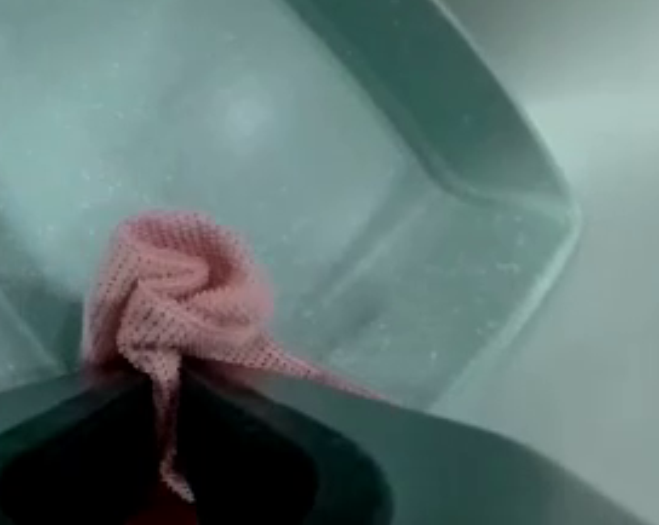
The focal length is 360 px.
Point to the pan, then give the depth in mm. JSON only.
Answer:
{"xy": [178, 78], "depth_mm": 100}

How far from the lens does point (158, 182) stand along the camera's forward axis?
10.1cm

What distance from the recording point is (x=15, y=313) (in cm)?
8.8

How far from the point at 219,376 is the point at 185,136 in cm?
7.3

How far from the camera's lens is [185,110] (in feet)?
0.34

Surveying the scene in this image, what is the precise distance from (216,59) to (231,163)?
3.6 cm

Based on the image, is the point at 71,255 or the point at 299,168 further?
the point at 299,168

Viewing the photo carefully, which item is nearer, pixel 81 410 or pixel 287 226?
pixel 81 410

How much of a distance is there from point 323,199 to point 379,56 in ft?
0.17

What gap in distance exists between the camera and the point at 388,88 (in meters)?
0.12

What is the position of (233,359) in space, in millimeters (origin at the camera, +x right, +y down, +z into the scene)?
(-27, 30, 110)

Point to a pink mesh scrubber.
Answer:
(178, 291)

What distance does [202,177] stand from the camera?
4.19 inches

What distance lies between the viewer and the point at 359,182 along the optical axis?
0.416ft

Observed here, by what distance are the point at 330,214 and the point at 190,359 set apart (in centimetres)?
6.3

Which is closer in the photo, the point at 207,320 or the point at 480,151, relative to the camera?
the point at 207,320

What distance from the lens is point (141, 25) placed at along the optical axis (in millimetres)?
92

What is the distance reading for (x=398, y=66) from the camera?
0.387 feet

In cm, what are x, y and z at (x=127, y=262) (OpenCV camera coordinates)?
(-5.8, 0.2, 9.7)
